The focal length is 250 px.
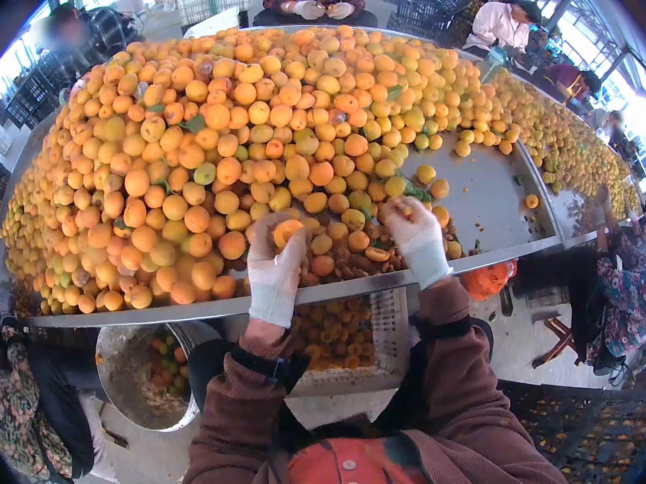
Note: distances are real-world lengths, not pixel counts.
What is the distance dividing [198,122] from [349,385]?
2.155 feet

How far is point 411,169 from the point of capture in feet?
1.99

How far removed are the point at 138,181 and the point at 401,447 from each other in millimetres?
554

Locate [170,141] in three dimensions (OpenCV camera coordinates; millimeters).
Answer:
(-256, -173, 338)

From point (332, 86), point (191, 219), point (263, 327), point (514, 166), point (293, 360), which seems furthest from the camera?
point (514, 166)

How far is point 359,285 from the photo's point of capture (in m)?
0.41

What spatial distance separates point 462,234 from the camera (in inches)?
20.47

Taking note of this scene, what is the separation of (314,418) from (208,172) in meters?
0.79

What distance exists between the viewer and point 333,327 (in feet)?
2.50

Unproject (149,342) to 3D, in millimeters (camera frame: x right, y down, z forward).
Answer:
(-553, 308, 598)

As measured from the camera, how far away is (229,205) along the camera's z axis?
1.338ft

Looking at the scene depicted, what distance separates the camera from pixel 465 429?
0.21 m

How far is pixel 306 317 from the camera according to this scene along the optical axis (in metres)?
0.78

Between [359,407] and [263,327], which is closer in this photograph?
[263,327]

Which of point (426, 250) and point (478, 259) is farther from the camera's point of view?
point (478, 259)

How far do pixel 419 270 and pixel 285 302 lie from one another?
0.568 ft

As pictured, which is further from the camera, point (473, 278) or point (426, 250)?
point (473, 278)

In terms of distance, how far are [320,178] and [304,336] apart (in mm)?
528

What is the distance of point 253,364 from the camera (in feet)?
0.88

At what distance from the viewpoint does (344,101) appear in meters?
0.44

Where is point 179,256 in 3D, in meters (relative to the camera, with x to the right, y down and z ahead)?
(-0.259, 0.022, 0.397)

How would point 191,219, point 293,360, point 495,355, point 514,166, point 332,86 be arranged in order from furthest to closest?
point 495,355, point 514,166, point 332,86, point 191,219, point 293,360

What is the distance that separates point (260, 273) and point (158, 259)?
0.21 m
